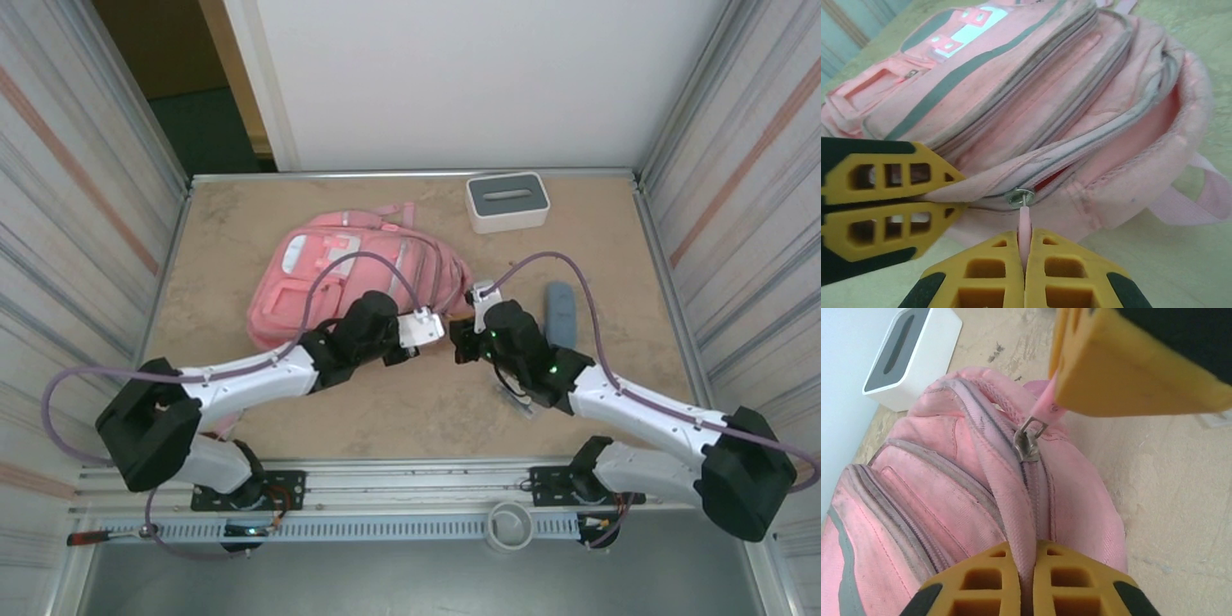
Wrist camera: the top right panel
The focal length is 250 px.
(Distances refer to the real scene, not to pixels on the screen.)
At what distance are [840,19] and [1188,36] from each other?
71.5 cm

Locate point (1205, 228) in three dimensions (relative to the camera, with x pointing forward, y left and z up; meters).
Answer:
(0.209, -0.149, -0.063)

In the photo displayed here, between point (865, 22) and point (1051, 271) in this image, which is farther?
point (865, 22)

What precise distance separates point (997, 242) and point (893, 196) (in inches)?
1.86

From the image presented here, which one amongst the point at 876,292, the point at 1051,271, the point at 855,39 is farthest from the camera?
the point at 855,39

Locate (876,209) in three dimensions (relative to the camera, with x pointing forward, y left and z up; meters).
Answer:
(0.092, 0.056, -0.021)

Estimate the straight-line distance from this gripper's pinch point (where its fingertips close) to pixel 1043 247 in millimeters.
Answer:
18

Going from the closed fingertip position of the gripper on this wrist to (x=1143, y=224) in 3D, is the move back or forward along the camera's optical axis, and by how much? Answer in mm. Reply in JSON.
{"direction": "forward", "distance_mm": 130}

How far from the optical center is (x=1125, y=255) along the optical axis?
216 mm

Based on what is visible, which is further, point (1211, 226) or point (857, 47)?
point (857, 47)

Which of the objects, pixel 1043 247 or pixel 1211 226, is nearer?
pixel 1043 247

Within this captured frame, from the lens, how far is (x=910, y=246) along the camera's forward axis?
0.101m

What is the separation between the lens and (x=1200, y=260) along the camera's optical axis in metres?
0.199

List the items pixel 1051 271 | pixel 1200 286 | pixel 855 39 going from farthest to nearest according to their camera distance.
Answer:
pixel 855 39, pixel 1200 286, pixel 1051 271

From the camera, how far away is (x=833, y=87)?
52.0 cm

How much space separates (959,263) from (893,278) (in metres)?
0.254

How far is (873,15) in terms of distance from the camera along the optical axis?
2.085 feet

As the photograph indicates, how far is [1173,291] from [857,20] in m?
0.803

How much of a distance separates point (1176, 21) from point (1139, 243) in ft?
1.009

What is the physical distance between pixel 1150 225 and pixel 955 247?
0.193m

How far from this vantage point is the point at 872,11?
2.072ft

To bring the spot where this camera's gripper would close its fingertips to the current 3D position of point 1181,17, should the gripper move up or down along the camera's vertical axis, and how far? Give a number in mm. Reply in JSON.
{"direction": "up", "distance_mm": 224}

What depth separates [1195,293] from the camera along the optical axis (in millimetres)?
189

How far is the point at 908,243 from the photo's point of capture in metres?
0.101

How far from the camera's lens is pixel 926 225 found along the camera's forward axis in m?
0.108

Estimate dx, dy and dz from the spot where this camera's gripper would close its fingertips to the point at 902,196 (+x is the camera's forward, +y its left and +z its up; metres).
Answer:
(0.007, 0.051, 0.018)

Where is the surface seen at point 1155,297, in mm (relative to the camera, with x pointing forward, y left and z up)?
(195, -100, -114)
